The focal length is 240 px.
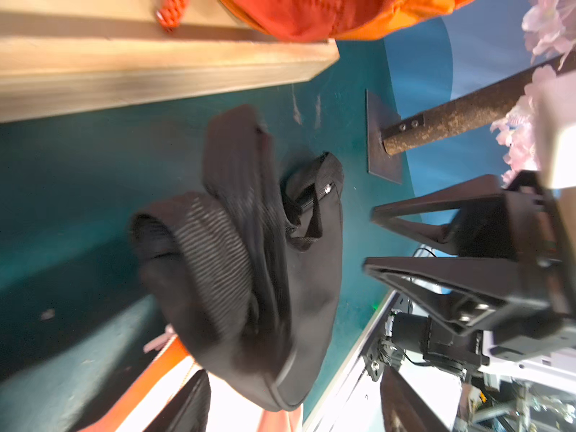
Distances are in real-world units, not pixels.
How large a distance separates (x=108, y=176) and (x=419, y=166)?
595 mm

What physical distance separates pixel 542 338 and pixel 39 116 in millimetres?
308

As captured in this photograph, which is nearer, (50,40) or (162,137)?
(50,40)

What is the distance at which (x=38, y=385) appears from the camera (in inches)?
5.76

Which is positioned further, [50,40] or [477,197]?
[477,197]

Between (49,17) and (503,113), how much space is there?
48.1 centimetres

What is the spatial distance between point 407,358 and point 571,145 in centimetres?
49.9

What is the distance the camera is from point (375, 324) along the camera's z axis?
418 mm

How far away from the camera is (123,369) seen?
17.5 cm

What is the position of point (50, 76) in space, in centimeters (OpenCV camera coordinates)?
(-11.6, -6.4, 12.6)

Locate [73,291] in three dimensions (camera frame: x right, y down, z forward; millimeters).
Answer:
(-141, 47, 161)

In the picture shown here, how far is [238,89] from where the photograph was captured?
0.26m

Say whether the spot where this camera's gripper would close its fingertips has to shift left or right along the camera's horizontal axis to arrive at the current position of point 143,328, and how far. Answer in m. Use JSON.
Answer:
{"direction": "left", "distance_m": 0.115}

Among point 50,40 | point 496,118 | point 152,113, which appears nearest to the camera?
point 50,40

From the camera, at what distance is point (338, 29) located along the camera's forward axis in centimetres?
20.2

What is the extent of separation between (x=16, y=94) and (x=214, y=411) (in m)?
0.23

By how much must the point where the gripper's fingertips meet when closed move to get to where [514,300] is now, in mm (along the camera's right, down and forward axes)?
(117, -14, 30)

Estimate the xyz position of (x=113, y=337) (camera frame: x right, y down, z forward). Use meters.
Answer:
(-0.125, 0.082, 0.173)

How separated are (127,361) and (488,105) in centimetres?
51.0

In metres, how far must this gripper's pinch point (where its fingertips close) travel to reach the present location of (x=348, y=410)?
0.36

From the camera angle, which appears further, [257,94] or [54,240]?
[257,94]

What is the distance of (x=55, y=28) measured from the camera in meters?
0.16

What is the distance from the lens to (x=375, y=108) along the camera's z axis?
0.45 m

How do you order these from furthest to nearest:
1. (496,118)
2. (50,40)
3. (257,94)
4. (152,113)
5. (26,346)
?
1. (496,118)
2. (257,94)
3. (152,113)
4. (26,346)
5. (50,40)

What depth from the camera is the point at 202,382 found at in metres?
0.07

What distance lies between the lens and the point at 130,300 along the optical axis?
18.1cm

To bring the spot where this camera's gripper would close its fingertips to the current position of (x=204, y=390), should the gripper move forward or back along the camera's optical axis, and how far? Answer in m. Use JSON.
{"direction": "back", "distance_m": 0.019}
